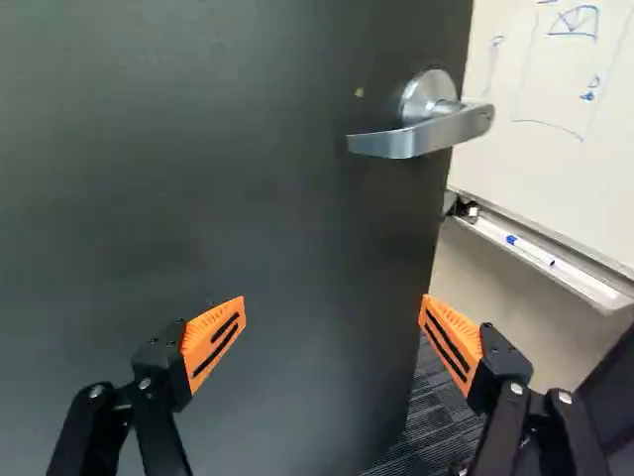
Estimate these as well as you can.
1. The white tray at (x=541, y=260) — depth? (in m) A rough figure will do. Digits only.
0.53
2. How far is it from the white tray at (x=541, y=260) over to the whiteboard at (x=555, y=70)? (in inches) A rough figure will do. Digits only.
15
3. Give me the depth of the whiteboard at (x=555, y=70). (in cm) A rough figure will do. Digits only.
46
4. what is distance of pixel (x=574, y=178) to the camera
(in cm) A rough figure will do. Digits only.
48
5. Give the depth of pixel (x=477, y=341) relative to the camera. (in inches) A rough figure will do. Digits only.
5
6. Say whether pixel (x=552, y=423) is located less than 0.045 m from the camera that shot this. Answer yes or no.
no
